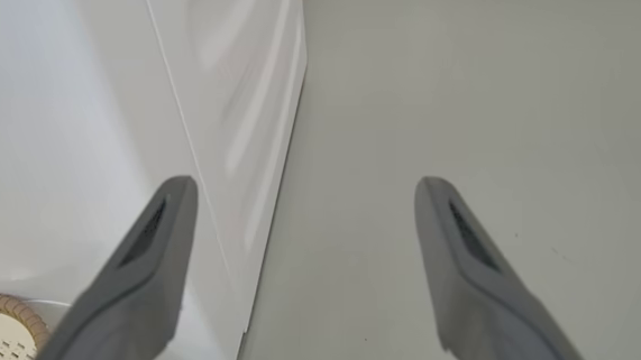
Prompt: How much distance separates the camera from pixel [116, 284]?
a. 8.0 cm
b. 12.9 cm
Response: a

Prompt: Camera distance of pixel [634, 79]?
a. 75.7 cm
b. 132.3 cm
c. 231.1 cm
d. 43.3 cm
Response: a

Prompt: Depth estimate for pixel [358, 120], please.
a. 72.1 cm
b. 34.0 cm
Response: a

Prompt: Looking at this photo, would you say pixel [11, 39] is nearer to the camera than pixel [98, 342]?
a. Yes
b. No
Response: b

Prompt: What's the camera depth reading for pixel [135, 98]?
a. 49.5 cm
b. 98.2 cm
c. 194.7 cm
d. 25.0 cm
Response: d

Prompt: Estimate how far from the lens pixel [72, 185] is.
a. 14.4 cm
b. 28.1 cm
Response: b

